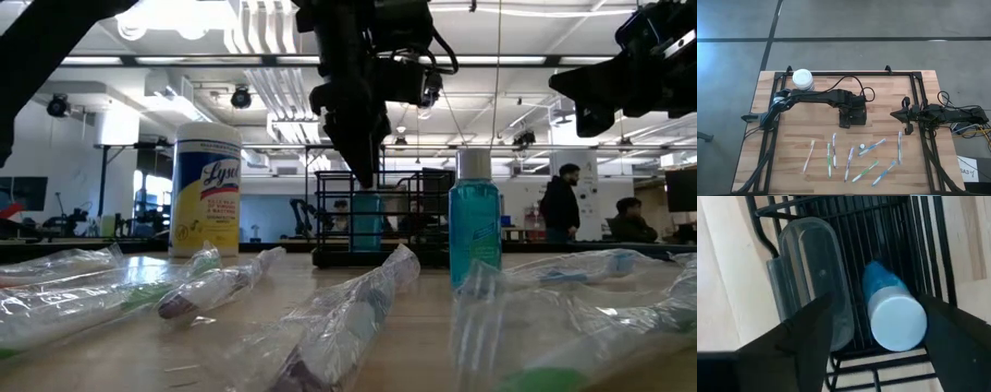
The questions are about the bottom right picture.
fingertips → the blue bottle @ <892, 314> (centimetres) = 1.8
